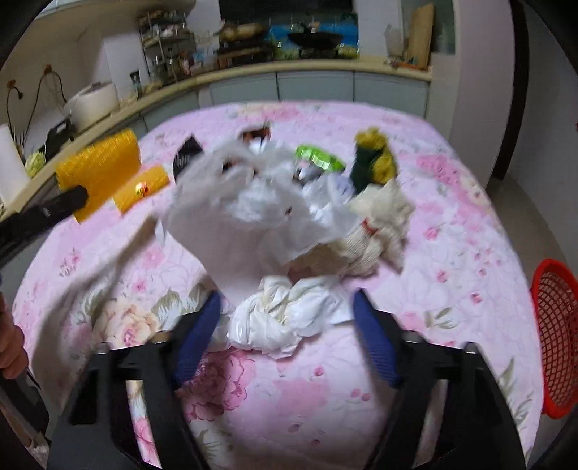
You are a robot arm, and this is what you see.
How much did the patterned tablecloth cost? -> Can't tell from the photo.
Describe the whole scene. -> A table with a pink and white floral cover holds a pile of crumpled pale material and colorful packaging. Black gripper parts show at the bottom, and another dark gripper on the left holds something yellow. Behind the table is a kitchen counter with various items on it, and part of a red basket is visible on the right.
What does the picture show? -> Black grippers are working around a pile of crumpled wrappers and pale material on a floral-covered table in a kitchen.
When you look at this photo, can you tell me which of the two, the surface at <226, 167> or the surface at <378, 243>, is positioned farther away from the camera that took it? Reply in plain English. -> As for the surface at <226, 167> and the surface at <378, 243>, the farther away is the surface at <378, 243>.
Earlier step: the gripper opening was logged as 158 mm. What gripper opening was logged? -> 158 mm
